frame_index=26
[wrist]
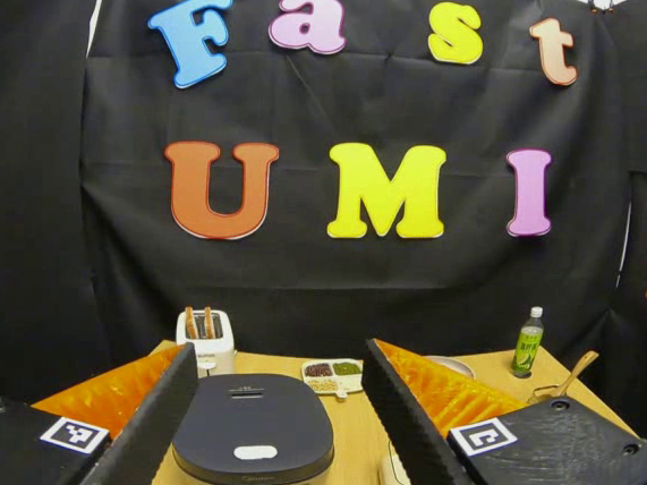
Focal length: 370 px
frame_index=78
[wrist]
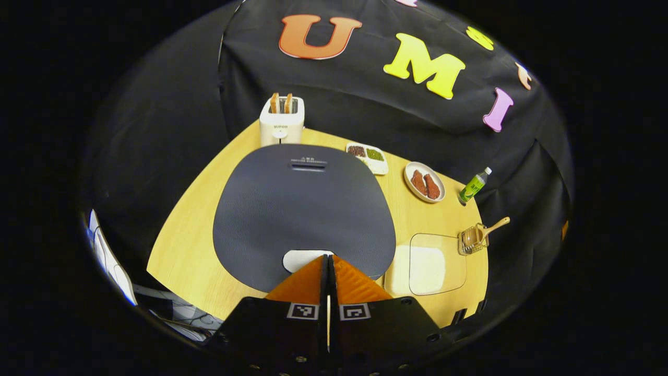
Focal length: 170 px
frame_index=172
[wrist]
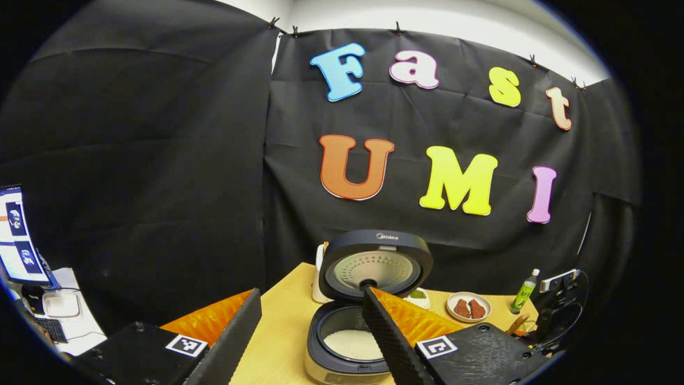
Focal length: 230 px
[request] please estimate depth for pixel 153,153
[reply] Approximately 484 mm.
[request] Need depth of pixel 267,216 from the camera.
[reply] Approximately 968 mm.
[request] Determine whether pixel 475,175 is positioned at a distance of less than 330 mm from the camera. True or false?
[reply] False.
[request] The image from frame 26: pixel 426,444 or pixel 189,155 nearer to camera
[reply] Pixel 426,444.
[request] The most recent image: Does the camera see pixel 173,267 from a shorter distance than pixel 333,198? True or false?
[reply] True.
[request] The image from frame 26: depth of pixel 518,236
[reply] Approximately 937 mm.
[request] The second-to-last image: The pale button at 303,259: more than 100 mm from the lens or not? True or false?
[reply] True.
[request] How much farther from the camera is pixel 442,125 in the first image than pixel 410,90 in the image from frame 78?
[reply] 412 mm.
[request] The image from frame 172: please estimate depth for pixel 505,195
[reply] Approximately 755 mm.
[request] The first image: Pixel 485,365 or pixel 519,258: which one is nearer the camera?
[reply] Pixel 485,365.
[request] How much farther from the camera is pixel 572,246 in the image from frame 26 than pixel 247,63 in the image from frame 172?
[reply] 174 mm.
